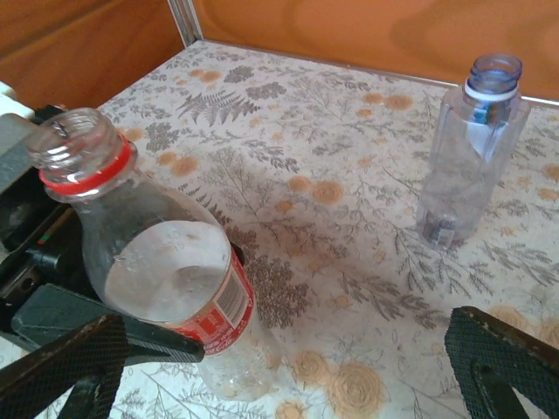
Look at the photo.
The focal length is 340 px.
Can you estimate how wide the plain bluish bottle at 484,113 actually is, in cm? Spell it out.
Six centimetres.
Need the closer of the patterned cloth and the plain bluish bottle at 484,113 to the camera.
The plain bluish bottle.
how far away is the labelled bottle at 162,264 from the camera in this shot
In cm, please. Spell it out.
Fourteen centimetres.
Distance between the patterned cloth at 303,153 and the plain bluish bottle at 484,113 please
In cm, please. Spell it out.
Twenty-six centimetres.
